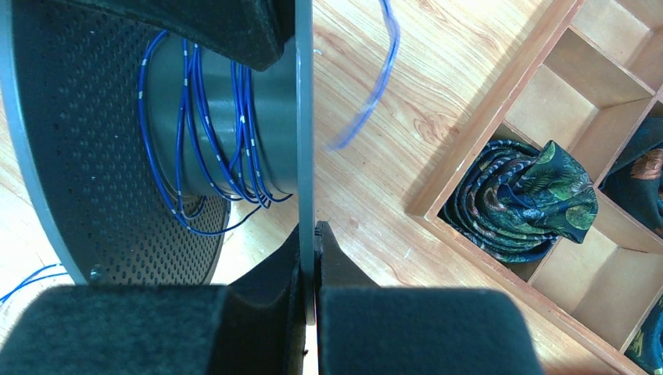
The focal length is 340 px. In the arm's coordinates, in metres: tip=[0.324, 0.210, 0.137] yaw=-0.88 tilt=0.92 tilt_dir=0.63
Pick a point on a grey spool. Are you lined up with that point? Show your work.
Grey spool: at (274, 83)
Spot straight below the gripper: (309, 217)
Gap right in the image ≈ -0.018 m
Gap up in the image ≈ 0.059 m
Image right, in the arm's axes = (cos(yaw), sin(yaw)) = (cos(-0.88), sin(-0.88)) = (0.637, -0.771)
Image up, in the arm's axes = (-sin(yaw), cos(yaw)) = (0.771, 0.637)
Move = gap right * image right + gap up * image up = -0.018 * (0.637, -0.771) + 0.059 * (0.771, 0.637) = (0.034, 0.051) m
Goal = tip + move = (0.324, 0.210) + (0.034, 0.051) = (0.358, 0.261) m
Length of the move = sqrt(0.034^2 + 0.051^2) = 0.061 m
Lined up (within 0.02 m)? 0.061 >= 0.02, so no
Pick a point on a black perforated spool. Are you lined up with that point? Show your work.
Black perforated spool: at (120, 241)
Spot straight below the gripper: (309, 217)
Gap right in the image ≈ -0.067 m
Gap up in the image ≈ -0.001 m
Image right, in the arm's axes = (cos(yaw), sin(yaw)) = (cos(-0.88), sin(-0.88)) = (0.637, -0.771)
Image up, in the arm's axes = (-sin(yaw), cos(yaw)) = (0.771, 0.637)
Move = gap right * image right + gap up * image up = -0.067 * (0.637, -0.771) + (-0.001) * (0.771, 0.637) = (-0.043, 0.051) m
Goal = tip + move = (0.324, 0.210) + (-0.043, 0.051) = (0.281, 0.261) m
Length of the move = sqrt((-0.043)^2 + 0.051^2) = 0.067 m
Lined up (within 0.02 m)? 0.067 >= 0.02, so no
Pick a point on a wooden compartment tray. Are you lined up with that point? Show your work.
Wooden compartment tray: at (574, 94)
Spot straight below the gripper: (309, 217)
Gap right in the image ≈ 0.224 m
Gap up in the image ≈ 0.107 m
Image right, in the arm's axes = (cos(yaw), sin(yaw)) = (cos(-0.88), sin(-0.88)) = (0.637, -0.771)
Image up, in the arm's axes = (-sin(yaw), cos(yaw)) = (0.771, 0.637)
Move = gap right * image right + gap up * image up = 0.224 * (0.637, -0.771) + 0.107 * (0.771, 0.637) = (0.225, -0.105) m
Goal = tip + move = (0.324, 0.210) + (0.225, -0.105) = (0.549, 0.105) m
Length of the move = sqrt(0.225^2 + (-0.105)^2) = 0.248 m
Lined up (within 0.02 m)? 0.248 >= 0.02, so no
